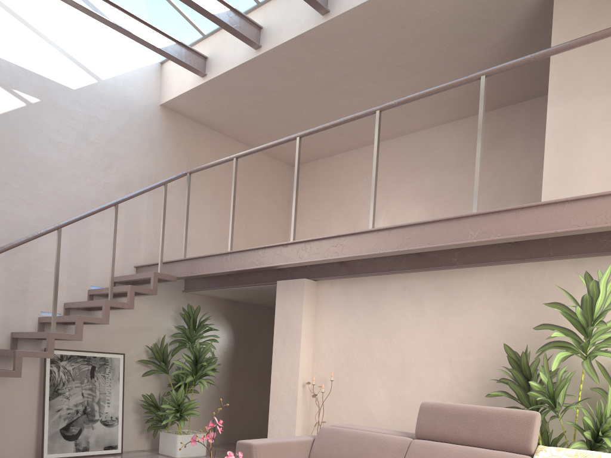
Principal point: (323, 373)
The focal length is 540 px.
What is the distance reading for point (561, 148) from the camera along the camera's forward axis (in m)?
4.09

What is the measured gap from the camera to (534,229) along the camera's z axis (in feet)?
11.1

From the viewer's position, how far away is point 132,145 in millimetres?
6409

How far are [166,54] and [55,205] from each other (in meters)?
1.97

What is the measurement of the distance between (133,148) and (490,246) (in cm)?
449

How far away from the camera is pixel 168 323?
22.6 ft

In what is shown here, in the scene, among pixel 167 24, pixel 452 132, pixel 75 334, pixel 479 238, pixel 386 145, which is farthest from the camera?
pixel 386 145

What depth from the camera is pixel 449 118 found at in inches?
258

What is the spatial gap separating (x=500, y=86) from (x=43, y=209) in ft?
16.5

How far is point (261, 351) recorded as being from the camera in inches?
319

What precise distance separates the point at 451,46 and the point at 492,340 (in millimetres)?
2963

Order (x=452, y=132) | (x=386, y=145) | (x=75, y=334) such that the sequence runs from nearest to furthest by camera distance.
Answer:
(x=75, y=334) < (x=452, y=132) < (x=386, y=145)

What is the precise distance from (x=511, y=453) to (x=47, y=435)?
472 centimetres

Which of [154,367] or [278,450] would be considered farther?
[154,367]

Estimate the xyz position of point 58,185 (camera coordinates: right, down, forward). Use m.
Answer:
(-2.85, -2.01, 5.80)

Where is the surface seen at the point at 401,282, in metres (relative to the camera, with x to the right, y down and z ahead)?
(0.70, -0.82, 4.86)

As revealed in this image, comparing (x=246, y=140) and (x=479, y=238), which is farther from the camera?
(x=246, y=140)

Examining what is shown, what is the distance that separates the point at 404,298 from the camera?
484cm

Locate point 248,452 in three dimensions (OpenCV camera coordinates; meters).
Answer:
(-0.51, 0.54, 3.66)

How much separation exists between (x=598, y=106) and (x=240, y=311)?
16.7ft

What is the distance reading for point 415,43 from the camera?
16.8 feet

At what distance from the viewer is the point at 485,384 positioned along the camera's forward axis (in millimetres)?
4302

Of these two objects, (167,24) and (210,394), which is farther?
(210,394)
